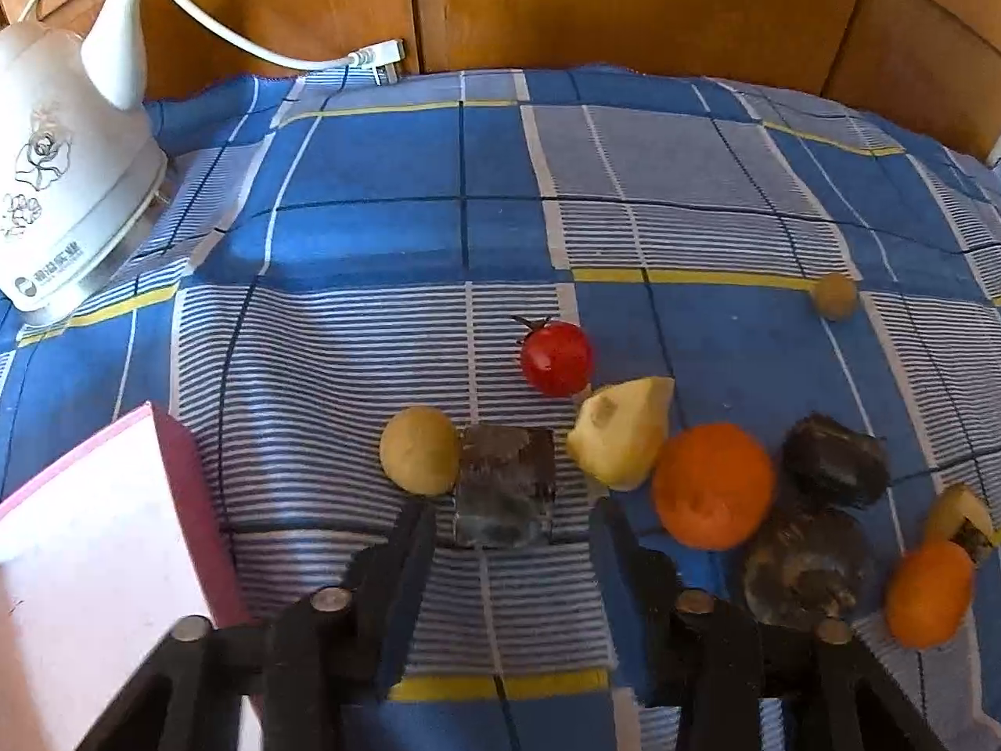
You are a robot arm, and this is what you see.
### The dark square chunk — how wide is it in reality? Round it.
3 cm.

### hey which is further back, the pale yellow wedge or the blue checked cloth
The blue checked cloth.

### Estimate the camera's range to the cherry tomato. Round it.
16 cm.

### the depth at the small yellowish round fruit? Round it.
14 cm.

